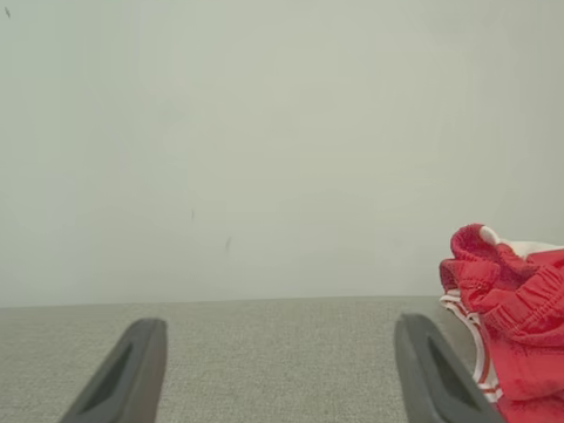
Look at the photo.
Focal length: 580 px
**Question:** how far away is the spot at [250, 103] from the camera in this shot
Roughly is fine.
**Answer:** roughly 0.62 m

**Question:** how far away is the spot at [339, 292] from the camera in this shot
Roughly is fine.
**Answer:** roughly 0.66 m

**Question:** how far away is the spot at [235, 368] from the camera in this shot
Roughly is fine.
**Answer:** roughly 0.37 m

